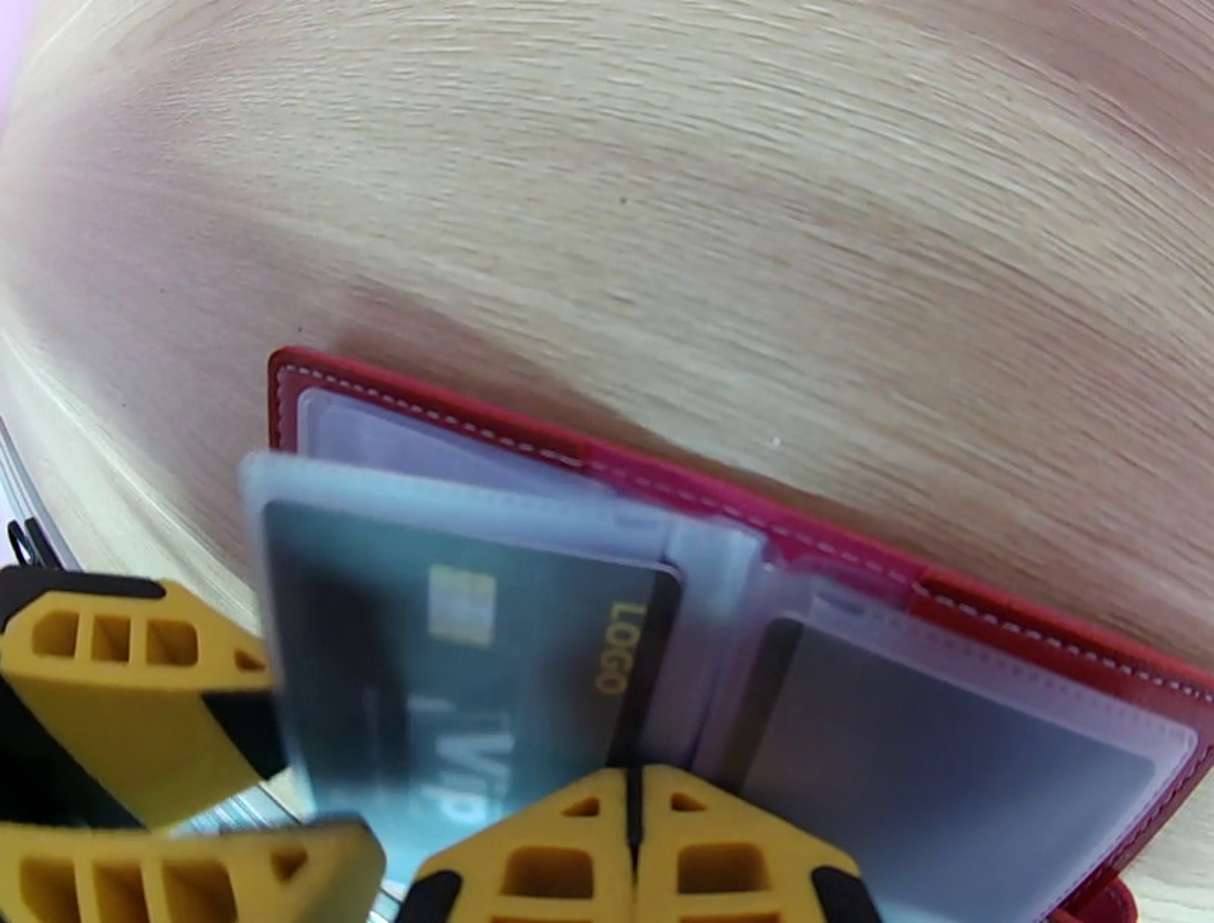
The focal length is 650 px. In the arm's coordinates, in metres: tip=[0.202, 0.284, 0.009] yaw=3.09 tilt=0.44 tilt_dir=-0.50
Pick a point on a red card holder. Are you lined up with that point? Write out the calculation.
Red card holder: pixel (1043, 639)
Going straight down, the gripper lands at: (658, 773)
Gap right in the image ≈ 0.049 m
Gap up in the image ≈ 0.037 m
Image right, in the arm's axes = (cos(yaw), sin(yaw)) = (cos(3.09), sin(3.09)) = (-0.999, 0.052)
Image up, in the arm's axes = (-sin(yaw), cos(yaw)) = (-0.052, -0.999)
Move = gap right × image right + gap up × image up = 0.049 × (-0.999, 0.052) + 0.037 × (-0.052, -0.999) = (-0.051, -0.034) m
Goal = tip + move = (0.202, 0.284) + (-0.051, -0.034) = (0.151, 0.250) m
Length of the move = √((-0.051)² + (-0.034)²) = 0.061 m
Lined up (within 0.02 m)? 0.061 ≥ 0.02, so no
